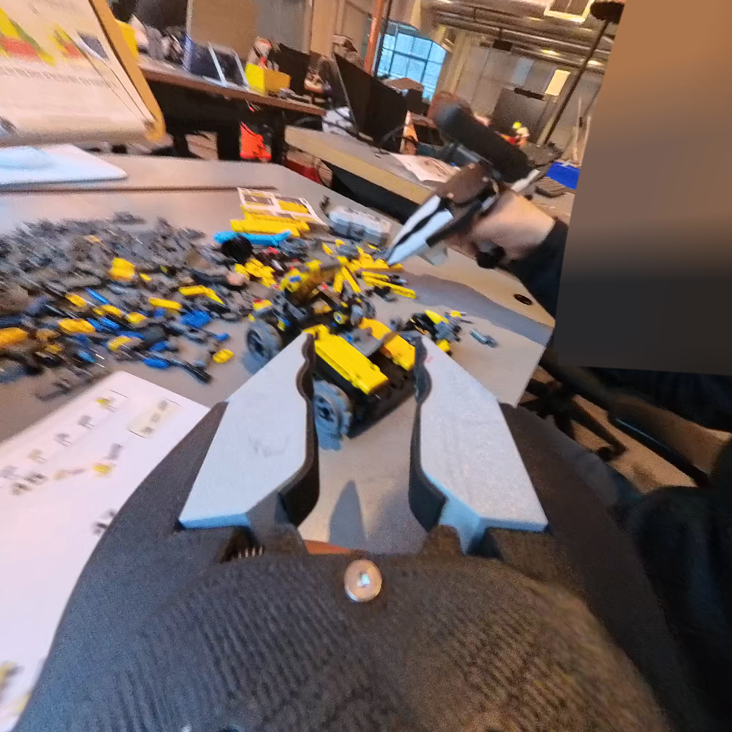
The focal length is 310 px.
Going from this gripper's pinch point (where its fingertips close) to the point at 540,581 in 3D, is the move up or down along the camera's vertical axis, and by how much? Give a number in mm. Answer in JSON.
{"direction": "down", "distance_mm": 52}

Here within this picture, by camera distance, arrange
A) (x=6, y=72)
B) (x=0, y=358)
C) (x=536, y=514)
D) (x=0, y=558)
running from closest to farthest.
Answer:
(x=536, y=514) → (x=0, y=558) → (x=0, y=358) → (x=6, y=72)

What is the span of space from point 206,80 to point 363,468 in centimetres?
210.9

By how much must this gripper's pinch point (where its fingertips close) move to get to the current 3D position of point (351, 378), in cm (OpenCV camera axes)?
(-1.0, 2.4, 6.8)

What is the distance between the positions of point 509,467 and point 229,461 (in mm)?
67

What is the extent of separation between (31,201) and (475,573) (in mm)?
557

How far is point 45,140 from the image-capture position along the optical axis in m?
0.340

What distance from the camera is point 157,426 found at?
0.640 feet

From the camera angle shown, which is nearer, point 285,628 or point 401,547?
point 285,628

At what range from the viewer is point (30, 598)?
12.3cm

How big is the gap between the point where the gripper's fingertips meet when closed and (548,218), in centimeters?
35.0

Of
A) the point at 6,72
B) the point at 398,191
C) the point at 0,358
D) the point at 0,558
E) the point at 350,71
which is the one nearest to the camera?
the point at 0,558

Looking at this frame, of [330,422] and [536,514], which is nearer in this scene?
[536,514]

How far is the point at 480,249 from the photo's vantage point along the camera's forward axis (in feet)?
1.395

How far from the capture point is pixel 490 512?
6.4 cm

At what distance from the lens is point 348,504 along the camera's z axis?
190 millimetres

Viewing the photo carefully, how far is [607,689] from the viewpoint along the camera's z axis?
4.0 cm

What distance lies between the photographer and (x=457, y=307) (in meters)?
0.434

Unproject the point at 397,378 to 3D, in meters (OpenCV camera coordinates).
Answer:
(0.025, 0.010, 0.240)

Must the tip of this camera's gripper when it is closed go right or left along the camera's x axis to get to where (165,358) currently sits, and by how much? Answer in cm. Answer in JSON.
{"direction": "left", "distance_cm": 15.0}

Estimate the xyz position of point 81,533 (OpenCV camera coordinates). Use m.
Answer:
(-0.134, 0.079, 0.144)

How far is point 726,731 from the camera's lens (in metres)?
0.153

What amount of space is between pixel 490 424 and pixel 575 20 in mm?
7763

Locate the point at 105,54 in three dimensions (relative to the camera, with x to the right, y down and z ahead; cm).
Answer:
(-35.4, -42.4, 41.8)

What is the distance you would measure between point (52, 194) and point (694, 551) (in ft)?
2.368

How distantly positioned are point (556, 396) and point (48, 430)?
1.255 m

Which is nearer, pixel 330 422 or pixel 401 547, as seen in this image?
pixel 401 547
